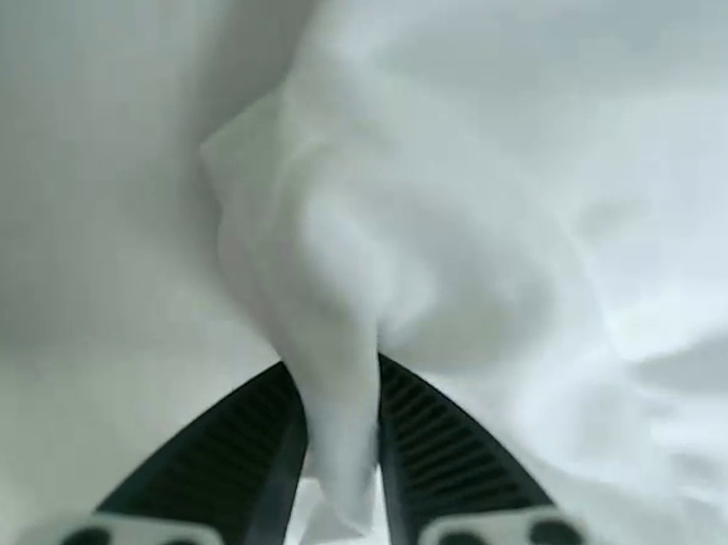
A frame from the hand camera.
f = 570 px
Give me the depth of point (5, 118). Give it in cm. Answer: about 10 cm
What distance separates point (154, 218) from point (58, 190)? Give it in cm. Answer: about 2 cm
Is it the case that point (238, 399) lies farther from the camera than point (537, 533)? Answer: yes
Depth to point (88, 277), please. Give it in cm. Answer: about 12 cm
